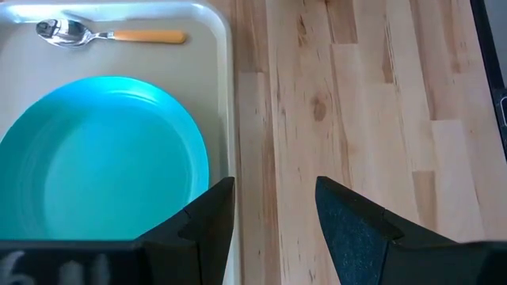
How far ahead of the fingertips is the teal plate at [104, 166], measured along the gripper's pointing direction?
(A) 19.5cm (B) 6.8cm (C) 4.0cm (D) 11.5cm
(A) 19.5cm

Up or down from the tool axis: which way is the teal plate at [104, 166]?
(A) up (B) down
(B) down

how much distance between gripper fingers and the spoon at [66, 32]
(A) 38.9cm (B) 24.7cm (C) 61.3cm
(A) 38.9cm

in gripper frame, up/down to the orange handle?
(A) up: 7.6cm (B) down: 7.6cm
(A) up: 7.6cm

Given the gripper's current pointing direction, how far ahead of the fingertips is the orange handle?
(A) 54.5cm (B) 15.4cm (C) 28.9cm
(C) 28.9cm

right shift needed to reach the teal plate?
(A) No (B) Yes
(A) No

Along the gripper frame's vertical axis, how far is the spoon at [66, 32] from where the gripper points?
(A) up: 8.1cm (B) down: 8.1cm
(A) up: 8.1cm

